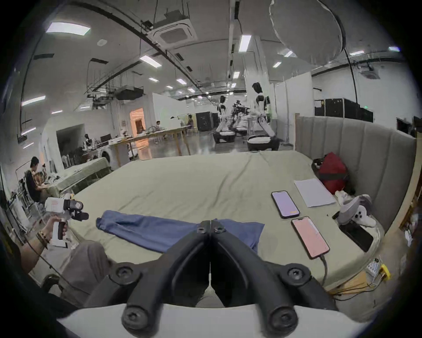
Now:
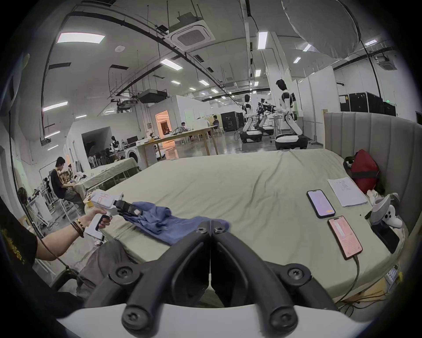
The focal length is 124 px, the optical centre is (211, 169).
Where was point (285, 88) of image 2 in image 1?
[260, 91]
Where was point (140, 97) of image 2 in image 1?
[116, 93]
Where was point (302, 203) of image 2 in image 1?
[266, 204]
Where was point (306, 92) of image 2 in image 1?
[282, 96]
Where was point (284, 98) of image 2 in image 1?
[259, 101]
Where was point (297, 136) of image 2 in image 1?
[269, 138]
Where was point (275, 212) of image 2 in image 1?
[238, 213]
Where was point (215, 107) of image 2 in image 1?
[191, 107]
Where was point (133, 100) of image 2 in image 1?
[109, 97]
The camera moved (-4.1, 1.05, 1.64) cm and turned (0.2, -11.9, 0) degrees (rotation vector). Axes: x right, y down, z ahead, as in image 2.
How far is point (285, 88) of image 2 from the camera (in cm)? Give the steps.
Same point in image 1: (260, 91)
Lens distortion: too large to triangulate
Depth: about 188.5 cm
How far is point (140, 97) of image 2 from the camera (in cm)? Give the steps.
Same point in image 1: (116, 93)
Lens distortion: too large to triangulate
Depth: about 543.9 cm
